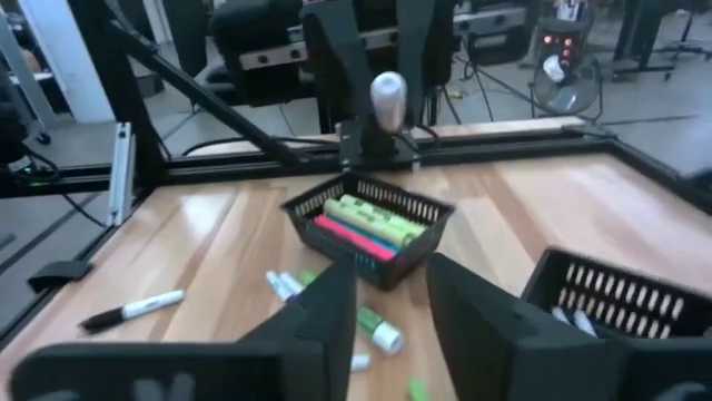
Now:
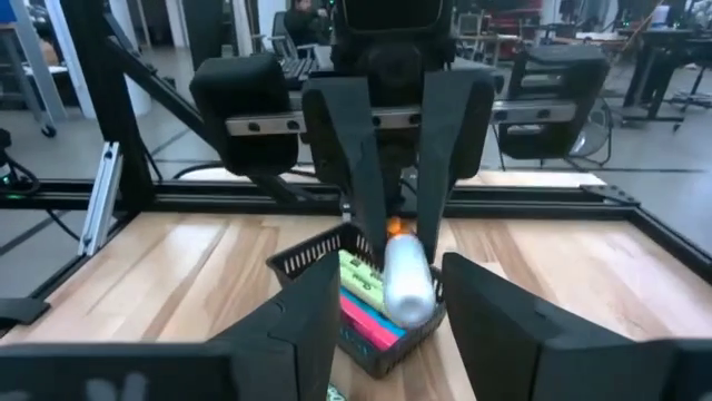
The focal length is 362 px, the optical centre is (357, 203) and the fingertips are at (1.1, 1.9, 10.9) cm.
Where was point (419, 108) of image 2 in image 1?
[397, 26]
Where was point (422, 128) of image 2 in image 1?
[399, 43]
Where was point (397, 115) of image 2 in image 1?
[379, 34]
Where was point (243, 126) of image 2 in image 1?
[254, 60]
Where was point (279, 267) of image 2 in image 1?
[291, 211]
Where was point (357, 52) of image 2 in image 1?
out of view
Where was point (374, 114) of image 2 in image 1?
[360, 35]
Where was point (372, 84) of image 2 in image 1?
[356, 6]
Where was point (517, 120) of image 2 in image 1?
[480, 31]
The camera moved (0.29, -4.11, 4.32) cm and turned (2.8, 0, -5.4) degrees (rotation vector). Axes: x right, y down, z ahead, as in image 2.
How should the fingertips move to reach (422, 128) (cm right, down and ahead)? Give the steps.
Match in image 1: (399, 43)
Lens distortion: small
Without the rotation = (399, 43) rotated by (-2.8, 0, 5.4) degrees = (412, 68)
Disparity in y = 68 - 128 = -60 px
Pixels from centre = 68 - 203 = -135 px
Depth = (focal length · move down - pixels from centre · move ahead) / disparity = (362 · (-4.11) - (-135) · 4.32) / (-60) = (-1487.82 - (-583.2)) / (-60) = -904.62 / (-60) = 15.1 cm
Right of the camera = (x - centre x) · depth / focal length = (422 - 357) · 15.1 / 362 = 2.7 cm
Down from the camera = (y - centre y) · depth / focal length = (128 - 203) · 15.1 / 362 = -3.1 cm
Offset = (right, down, depth) - fingertips = (2.7, -3.1, 15.1) - (1.1, 1.9, 10.9) = (1.6, -5.0, 4.2) cm
Would the fingertips close on that exact spot? no
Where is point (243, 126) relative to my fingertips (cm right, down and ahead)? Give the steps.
Match in image 1: (254, 60)
Lens distortion: small
Without the rotation = (254, 60) rotated by (-2.8, 0, 5.4) degrees = (269, 71)
Disparity in y = 71 - 126 = -55 px
Pixels from centre = 71 - 203 = -132 px
Depth = (focal length · move down - pixels from centre · move ahead) / disparity = (362 · (-4.11) - (-132) · 4.32) / (-55) = (-1487.82 - (-570.24)) / (-55) = -917.58 / (-55) = 16.7 cm
Right of the camera = (x - centre x) · depth / focal length = (243 - 357) · 16.7 / 362 = -5.3 cm
Down from the camera = (y - centre y) · depth / focal length = (126 - 203) · 16.7 / 362 = -3.6 cm
Offset = (right, down, depth) - fingertips = (-5.3, -3.6, 16.7) - (1.1, 1.9, 10.9) = (-6.4, -5.5, 5.8) cm
Would the fingertips close on that exact spot? no
